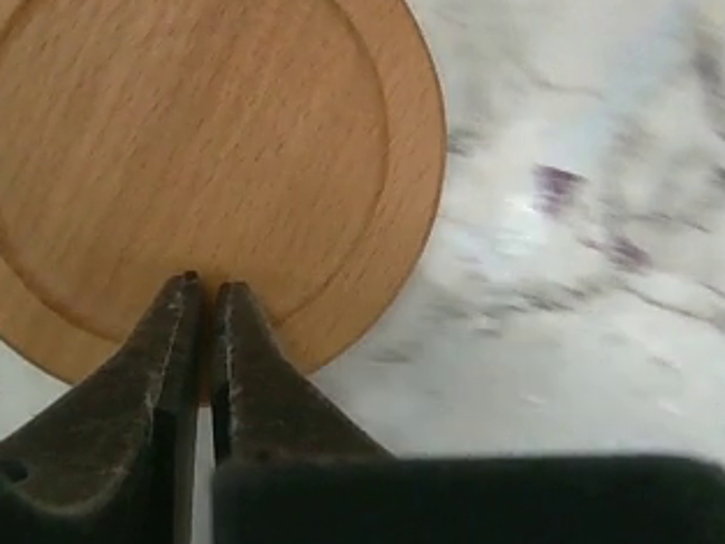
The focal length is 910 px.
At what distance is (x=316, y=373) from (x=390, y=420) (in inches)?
0.61

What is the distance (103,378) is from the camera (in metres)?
0.101

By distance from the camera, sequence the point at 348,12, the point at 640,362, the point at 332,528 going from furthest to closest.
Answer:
the point at 640,362 → the point at 348,12 → the point at 332,528

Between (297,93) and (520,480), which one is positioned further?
(297,93)

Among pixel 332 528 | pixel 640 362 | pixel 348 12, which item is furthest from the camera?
pixel 640 362

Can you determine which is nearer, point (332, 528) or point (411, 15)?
point (332, 528)

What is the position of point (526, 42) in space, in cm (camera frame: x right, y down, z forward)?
(2.9, -4.0, 16.1)

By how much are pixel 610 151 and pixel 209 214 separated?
0.071 m

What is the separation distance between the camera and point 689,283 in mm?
169

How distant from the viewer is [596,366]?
168 millimetres

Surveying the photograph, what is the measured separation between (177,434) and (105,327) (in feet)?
0.231

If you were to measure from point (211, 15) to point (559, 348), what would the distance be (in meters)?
0.084

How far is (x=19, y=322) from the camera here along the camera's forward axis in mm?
148

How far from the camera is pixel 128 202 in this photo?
150mm

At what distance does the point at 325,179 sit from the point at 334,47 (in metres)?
0.022

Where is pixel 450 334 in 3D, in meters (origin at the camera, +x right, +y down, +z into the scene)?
(0.015, 0.011, 0.164)

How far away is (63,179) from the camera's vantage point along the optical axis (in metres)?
0.148

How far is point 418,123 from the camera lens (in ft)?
0.505

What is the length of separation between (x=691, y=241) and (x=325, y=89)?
71 mm

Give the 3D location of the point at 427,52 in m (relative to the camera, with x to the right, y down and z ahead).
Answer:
(0.011, -0.037, 0.152)

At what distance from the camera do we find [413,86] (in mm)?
153

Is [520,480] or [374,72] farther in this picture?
[374,72]

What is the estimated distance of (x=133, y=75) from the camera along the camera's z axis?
14.7cm
